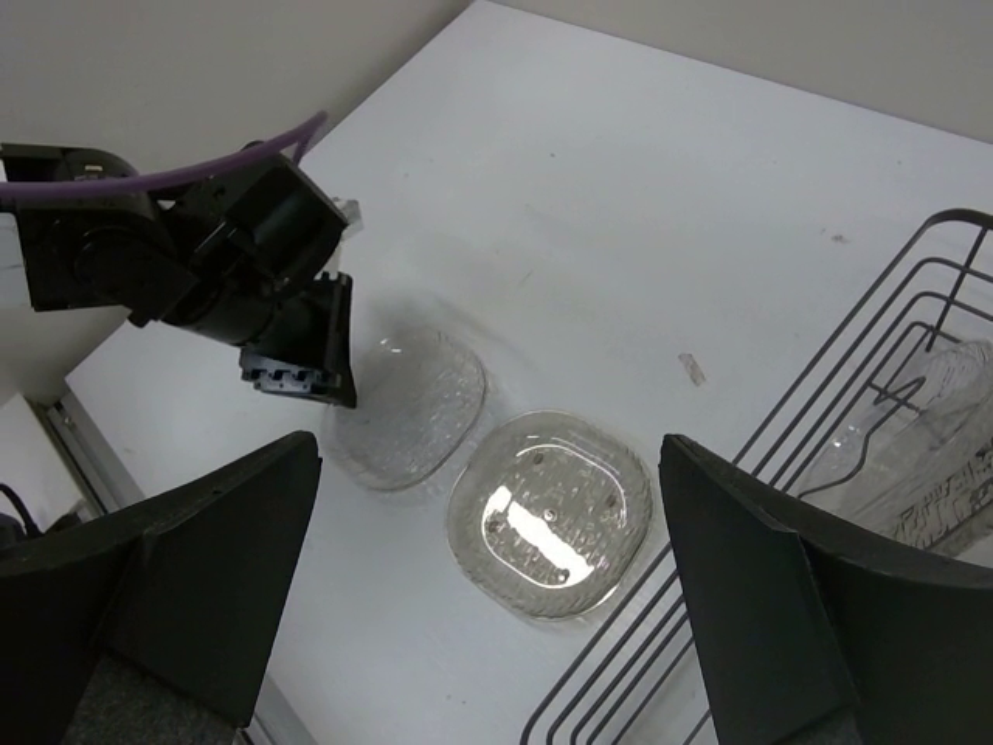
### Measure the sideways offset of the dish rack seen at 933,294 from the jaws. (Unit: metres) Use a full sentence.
The arm's lateral step to align the jaws with the dish rack seen at 933,294 is 0.319 metres right.

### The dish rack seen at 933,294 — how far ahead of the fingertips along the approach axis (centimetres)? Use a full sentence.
The forward offset of the dish rack seen at 933,294 from the gripper's fingertips along the approach axis is 25.2 centimetres.

